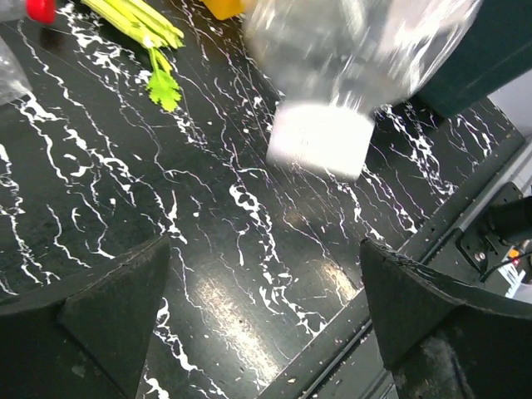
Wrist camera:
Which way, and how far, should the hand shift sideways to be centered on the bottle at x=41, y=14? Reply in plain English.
The side-to-side move that centers the gripper on the bottle at x=41, y=14 is 25.7 cm left.
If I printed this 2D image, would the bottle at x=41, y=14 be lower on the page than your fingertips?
No.
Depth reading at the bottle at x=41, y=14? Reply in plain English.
In camera coordinates, the bottle at x=41, y=14 has a depth of 36.7 cm.
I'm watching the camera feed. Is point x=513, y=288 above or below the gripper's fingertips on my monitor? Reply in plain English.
Point x=513, y=288 appears below the gripper's fingertips in the shot.
